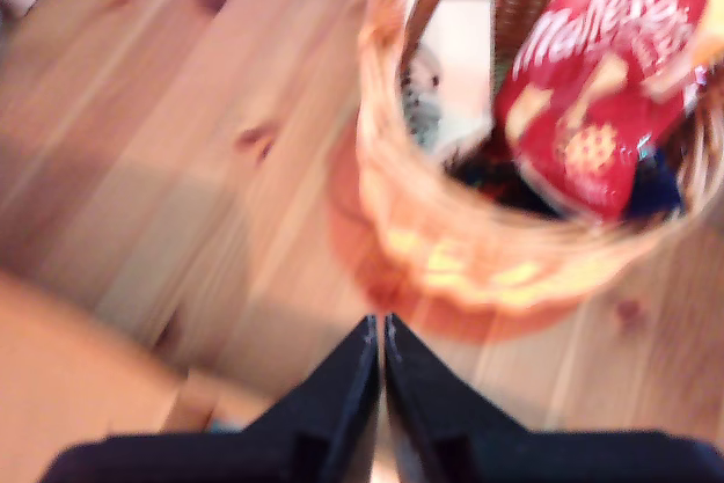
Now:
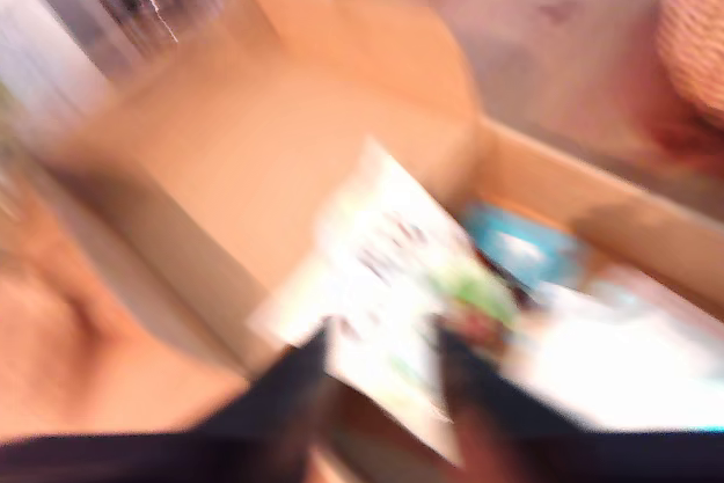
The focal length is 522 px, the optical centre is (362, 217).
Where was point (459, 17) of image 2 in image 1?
[156, 105]
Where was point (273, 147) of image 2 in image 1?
out of view
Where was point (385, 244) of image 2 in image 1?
out of view
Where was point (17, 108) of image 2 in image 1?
out of view
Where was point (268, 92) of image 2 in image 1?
out of view
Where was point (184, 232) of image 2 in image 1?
out of view
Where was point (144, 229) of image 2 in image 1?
out of view
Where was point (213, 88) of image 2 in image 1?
out of view
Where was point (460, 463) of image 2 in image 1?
on the gripper
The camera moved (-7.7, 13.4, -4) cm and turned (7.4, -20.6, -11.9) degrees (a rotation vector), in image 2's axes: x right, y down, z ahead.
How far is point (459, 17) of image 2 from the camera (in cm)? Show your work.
Same point in image 1: (156, 105)
Lens distortion: small
Without the rotation = (156, 105) rotated by (-7.4, 20.6, 11.9) degrees = (373, 161)
Shift in y = 161 - 17 = 144 px
Pixels from centre = 161 - 217 = -56 px
Depth = (focal length * move down - pixels from centre * move ahead) / shift = (522 * 13.4 - (-56) * (-4)) / 144 = (6994.8 - 224) / 144 = 6770.8 / 144 = 47.0 cm
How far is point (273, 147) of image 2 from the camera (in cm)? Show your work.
Same point in image 1: out of view, so can't triangulate
Estimated depth ≈ 36.4 cm
